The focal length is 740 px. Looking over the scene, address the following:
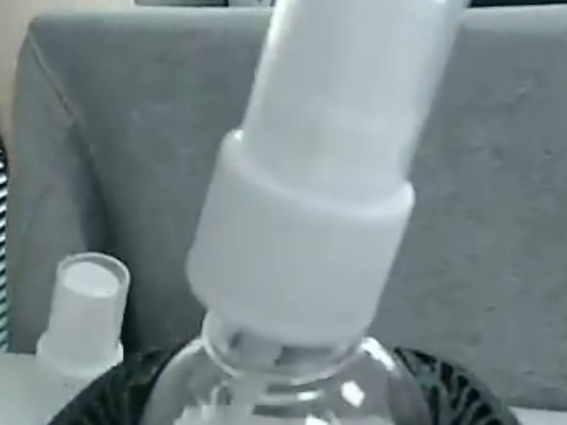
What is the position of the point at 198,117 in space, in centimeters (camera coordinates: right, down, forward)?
(-4.7, -5.2, 41.2)

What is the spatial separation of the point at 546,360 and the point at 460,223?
0.091 m

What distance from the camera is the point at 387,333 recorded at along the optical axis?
16.20 inches

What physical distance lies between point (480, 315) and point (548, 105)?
11.5cm

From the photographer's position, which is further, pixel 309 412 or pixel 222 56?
pixel 222 56

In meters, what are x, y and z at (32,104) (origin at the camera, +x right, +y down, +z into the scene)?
(-0.150, -0.064, 0.451)

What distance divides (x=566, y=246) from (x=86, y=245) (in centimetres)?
28.6

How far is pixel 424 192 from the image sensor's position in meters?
0.383

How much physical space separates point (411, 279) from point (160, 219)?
154 millimetres

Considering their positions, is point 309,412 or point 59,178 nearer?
point 309,412

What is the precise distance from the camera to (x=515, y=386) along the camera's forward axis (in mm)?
403

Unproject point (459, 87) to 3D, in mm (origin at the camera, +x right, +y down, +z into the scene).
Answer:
(86, -61, 365)

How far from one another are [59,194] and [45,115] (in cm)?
4.9

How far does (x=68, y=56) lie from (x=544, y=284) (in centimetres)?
29.3

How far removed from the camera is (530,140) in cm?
36.6

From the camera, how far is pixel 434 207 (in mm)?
385

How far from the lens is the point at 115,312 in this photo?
0.202 meters

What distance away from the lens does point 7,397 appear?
43.0 cm

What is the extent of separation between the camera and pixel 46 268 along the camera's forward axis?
1.552 ft

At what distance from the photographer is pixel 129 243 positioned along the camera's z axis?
46.0cm
